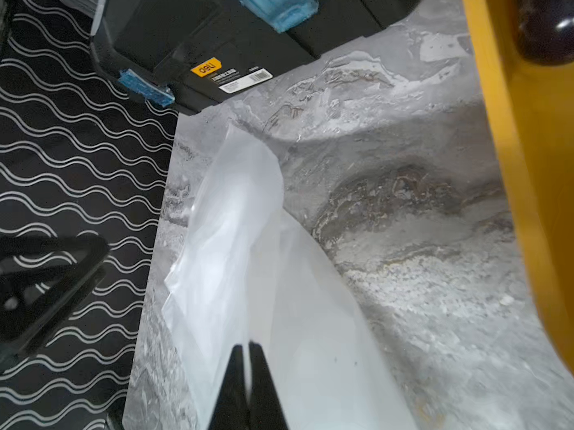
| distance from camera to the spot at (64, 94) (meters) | 0.443 |
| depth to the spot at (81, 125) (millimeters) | 462 |
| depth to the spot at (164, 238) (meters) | 0.473 |
